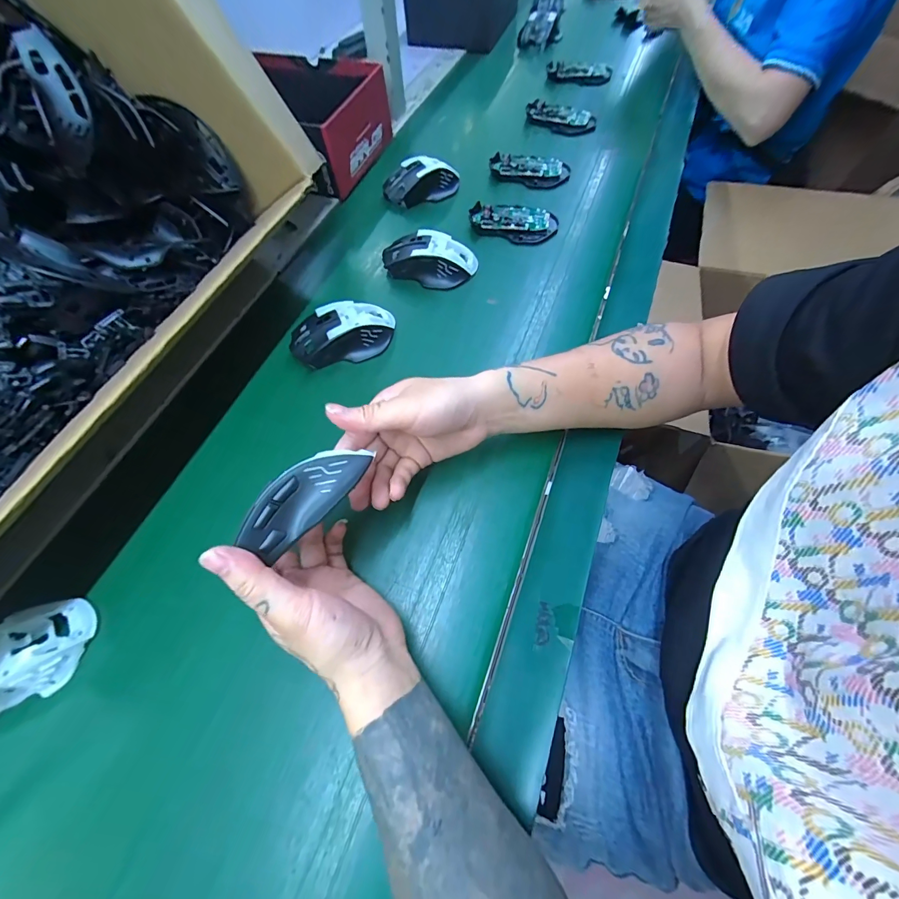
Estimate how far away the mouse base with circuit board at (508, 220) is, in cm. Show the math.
Edge pixels: (468, 217), (558, 230)
Physical size ≈ 12.0 cm
Size in pixels = sqrt((558 - 468)^2 + (230 - 217)^2) = 91 px
Focal length ≈ 380 px
Depth = focal length * physical size / size in pixels = 380 * 12.0 / 91 = 50.1 cm
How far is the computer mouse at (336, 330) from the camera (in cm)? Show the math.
Edge pixels: (290, 341), (395, 325)
Physical size ≈ 11.8 cm
Size in pixels = sqrt((395 - 290)^2 + (341 - 325)^2) = 106 px
Depth = focal length * physical size / size in pixels = 380 * 11.8 / 106 = 42.3 cm
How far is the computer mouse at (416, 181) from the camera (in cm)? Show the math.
Edge pixels: (382, 191), (459, 173)
Physical size ≈ 11.0 cm
Size in pixels = sqrt((459 - 382)^2 + (191 - 173)^2) = 79 px
Depth = focal length * physical size / size in pixels = 380 * 11.0 / 79 = 52.9 cm
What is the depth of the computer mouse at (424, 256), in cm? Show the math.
Edge pixels: (386, 248), (475, 274)
Physical size ≈ 11.3 cm
Size in pixels = sqrt((475 - 386)^2 + (274 - 248)^2) = 93 px
Depth = focal length * physical size / size in pixels = 380 * 11.3 / 93 = 46.2 cm
